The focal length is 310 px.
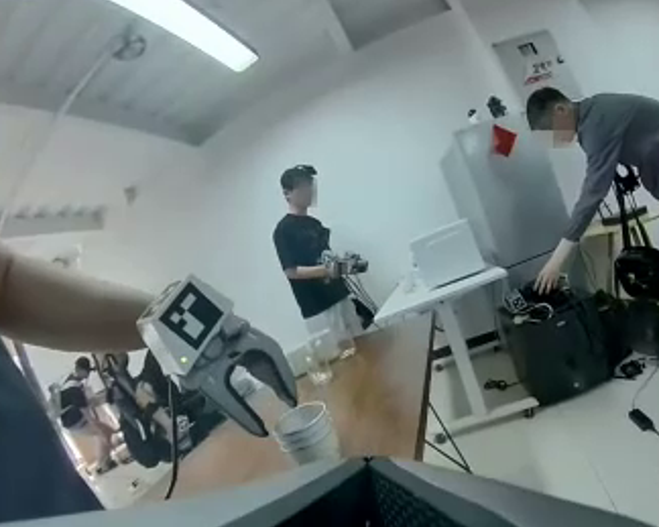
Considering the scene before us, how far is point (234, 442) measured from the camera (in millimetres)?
631

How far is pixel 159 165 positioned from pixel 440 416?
11.753 feet

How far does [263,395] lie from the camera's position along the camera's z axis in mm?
919

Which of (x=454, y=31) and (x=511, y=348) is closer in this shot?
(x=511, y=348)

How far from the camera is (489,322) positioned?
218.6 cm

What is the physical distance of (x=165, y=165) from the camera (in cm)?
317.6

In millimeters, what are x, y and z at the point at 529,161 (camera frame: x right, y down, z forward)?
(1127, -620, 1534)

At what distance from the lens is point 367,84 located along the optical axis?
2384 millimetres

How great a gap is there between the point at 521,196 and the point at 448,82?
3.951 ft

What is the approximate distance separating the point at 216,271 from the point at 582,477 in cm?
313.2

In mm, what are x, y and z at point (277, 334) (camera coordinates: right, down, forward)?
(-492, 656, 2815)

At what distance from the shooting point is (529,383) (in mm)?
1287

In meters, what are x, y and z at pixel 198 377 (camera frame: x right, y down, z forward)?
(-0.147, 0.122, 0.315)

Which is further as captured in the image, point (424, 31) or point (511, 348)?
point (424, 31)

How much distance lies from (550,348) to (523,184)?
0.939m

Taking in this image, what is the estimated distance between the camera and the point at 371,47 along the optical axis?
235.3 centimetres

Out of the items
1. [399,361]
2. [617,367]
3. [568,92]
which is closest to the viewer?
[399,361]

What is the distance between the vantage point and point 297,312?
273.1cm

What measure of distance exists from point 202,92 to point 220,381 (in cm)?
290.8

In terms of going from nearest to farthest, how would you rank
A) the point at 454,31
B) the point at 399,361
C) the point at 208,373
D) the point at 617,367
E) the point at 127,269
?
the point at 208,373
the point at 399,361
the point at 617,367
the point at 454,31
the point at 127,269

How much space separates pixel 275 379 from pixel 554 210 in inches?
72.66

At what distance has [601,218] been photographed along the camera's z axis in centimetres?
145.7

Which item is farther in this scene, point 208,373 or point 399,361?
point 399,361
